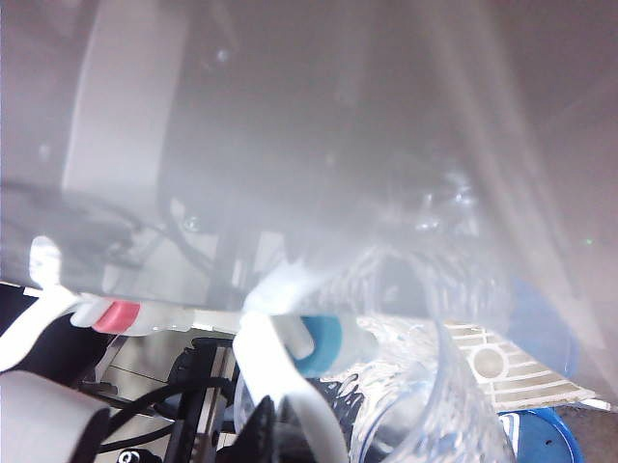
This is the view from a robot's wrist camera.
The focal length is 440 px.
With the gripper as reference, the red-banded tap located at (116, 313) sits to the left.
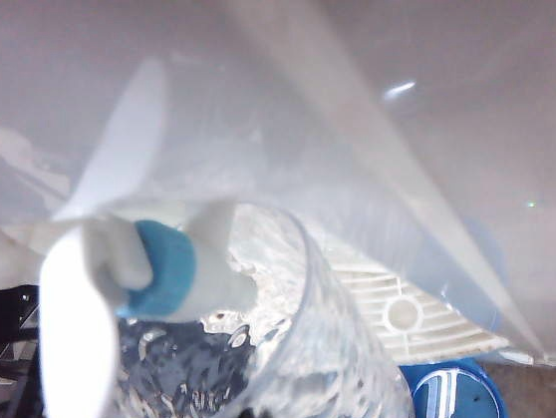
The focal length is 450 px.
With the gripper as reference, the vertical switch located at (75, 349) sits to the left.
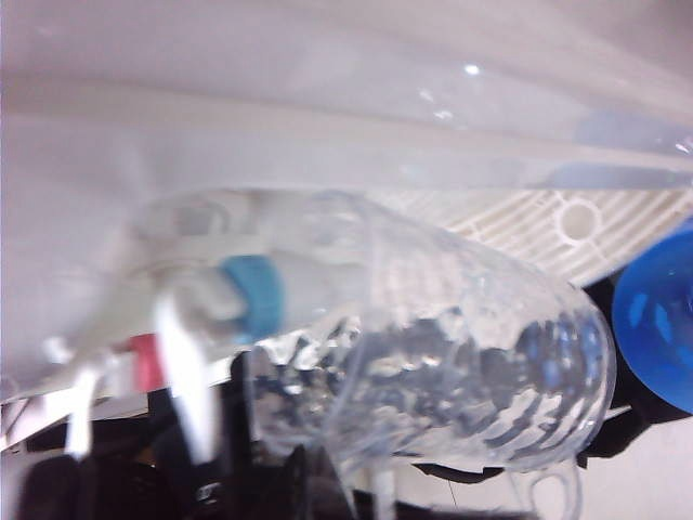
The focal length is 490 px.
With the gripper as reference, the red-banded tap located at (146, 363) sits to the left.
